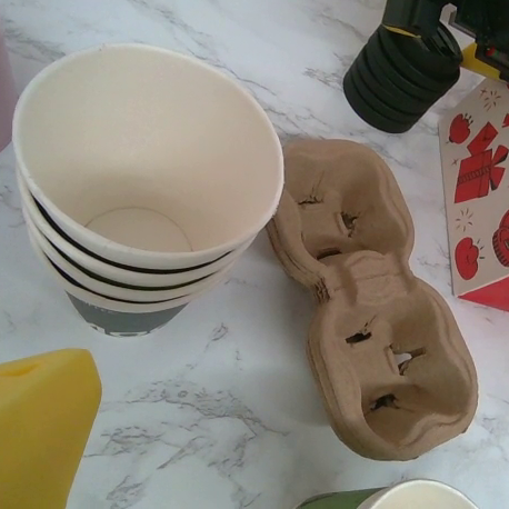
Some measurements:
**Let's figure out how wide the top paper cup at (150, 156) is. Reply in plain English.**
The width of the top paper cup at (150, 156) is 8.5 centimetres.

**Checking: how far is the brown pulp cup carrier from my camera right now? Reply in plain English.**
The brown pulp cup carrier lies at roughly 30.5 centimetres from the camera.

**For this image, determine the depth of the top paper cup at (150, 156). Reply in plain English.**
Measured from the camera, the top paper cup at (150, 156) is 19.6 centimetres away.

